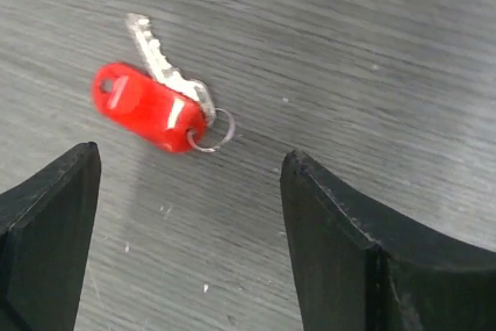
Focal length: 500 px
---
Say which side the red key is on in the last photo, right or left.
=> left
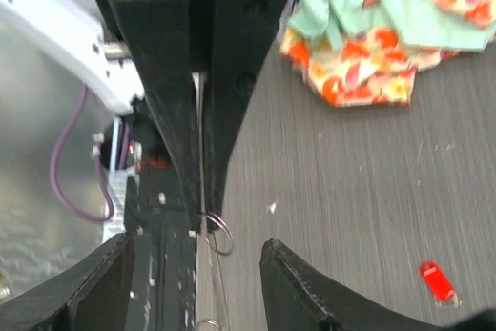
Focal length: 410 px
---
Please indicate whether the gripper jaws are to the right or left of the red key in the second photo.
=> left
